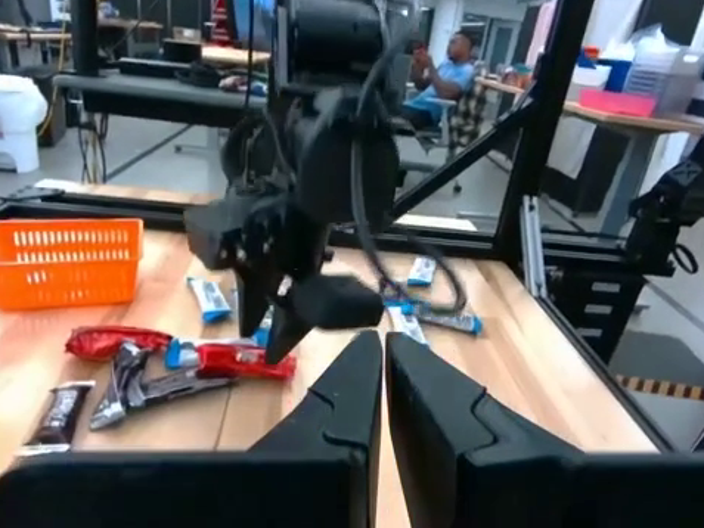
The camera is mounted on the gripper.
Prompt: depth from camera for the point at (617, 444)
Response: 402mm

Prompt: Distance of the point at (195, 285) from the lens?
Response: 541mm

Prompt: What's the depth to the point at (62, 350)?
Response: 418mm

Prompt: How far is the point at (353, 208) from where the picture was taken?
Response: 274mm

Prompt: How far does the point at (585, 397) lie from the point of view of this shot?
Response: 456mm

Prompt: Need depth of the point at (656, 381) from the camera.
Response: 2033mm

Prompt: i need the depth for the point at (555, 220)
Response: 3743mm

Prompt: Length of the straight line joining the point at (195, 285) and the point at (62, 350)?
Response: 156mm

